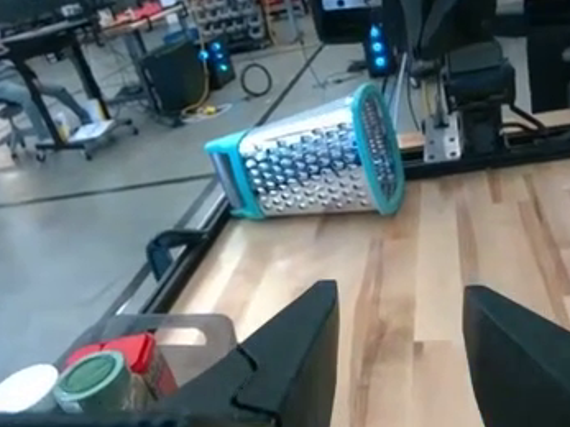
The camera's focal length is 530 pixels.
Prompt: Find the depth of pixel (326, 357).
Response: 8.6 centimetres or so.

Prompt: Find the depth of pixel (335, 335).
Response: 10.1 centimetres or so.

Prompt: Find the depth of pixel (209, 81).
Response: 506.8 centimetres or so.

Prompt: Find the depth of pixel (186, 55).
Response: 469.9 centimetres or so.

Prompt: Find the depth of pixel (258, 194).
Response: 70.7 centimetres or so.

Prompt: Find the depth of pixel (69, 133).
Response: 462.2 centimetres or so.

